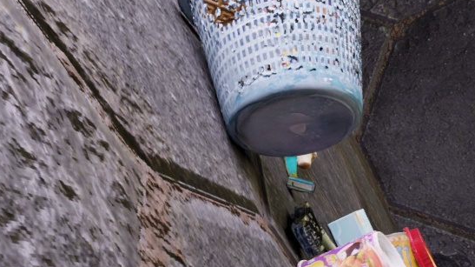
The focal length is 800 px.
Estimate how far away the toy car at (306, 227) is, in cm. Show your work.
Edge pixels: (296, 206), (318, 255)
Physical size ≈ 6.6 cm
Size in the image = √((318 − 296)² + (255 − 206)²) = 54 px
Depth = focal length × physical size ÷ size in the image = 800 × 6.6 ÷ 54 = 97.8 cm
